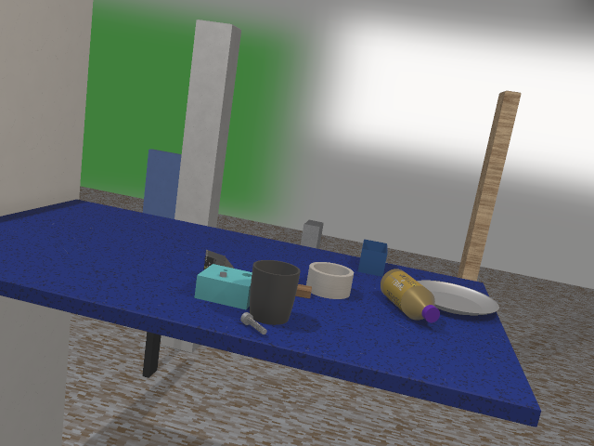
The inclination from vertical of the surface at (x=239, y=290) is 1 degree.
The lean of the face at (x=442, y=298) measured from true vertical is 89 degrees.
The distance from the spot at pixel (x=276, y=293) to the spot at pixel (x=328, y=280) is 21 cm.
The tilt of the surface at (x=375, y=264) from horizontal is 90 degrees.
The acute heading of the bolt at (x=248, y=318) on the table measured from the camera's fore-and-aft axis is 39 degrees.
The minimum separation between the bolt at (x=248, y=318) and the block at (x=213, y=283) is 5 cm.
